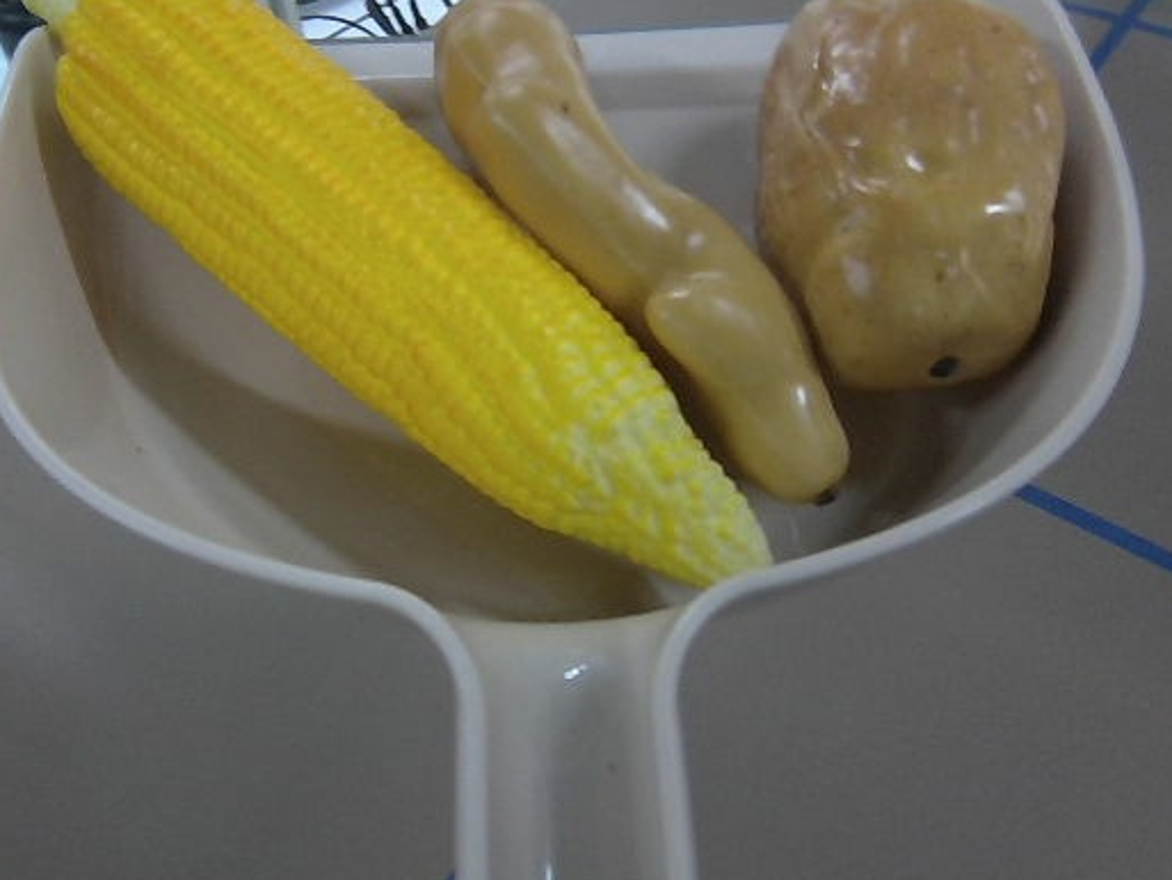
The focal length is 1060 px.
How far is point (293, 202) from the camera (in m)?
0.177
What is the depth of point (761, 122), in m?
0.192
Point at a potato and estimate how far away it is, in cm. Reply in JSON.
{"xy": [910, 104], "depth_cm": 17.0}
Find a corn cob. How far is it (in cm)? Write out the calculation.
Location: (220, 122)
Edges: (311, 356), (467, 177)
Size in the image = sqrt((467 - 311)^2 + (356 - 177)^2) = 237 px
Real size ≈ 4.0 cm
Distance from the camera = focal length * real size / size in the image = 1060 * 4.0 / 237 = 17.9 cm
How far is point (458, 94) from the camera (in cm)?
18.6
